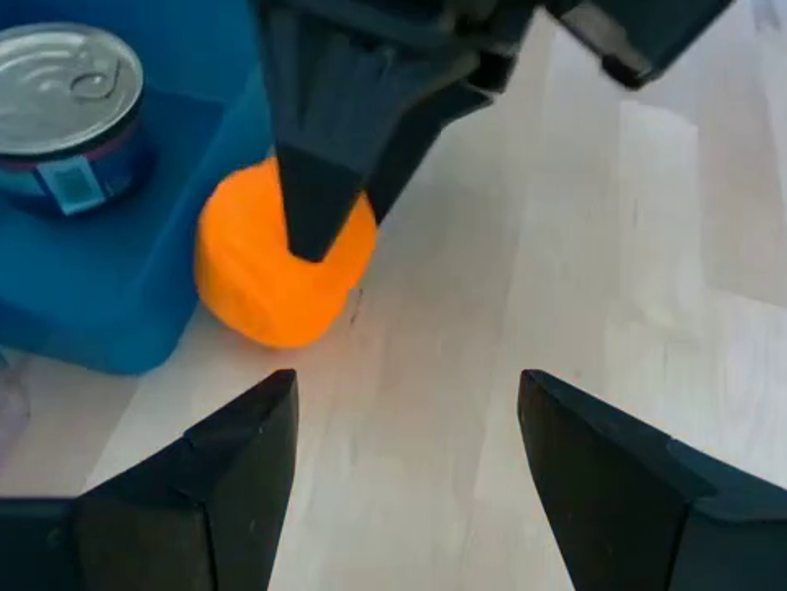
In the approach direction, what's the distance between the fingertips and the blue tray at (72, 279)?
0.130 meters more.

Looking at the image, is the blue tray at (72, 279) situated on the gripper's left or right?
Left.

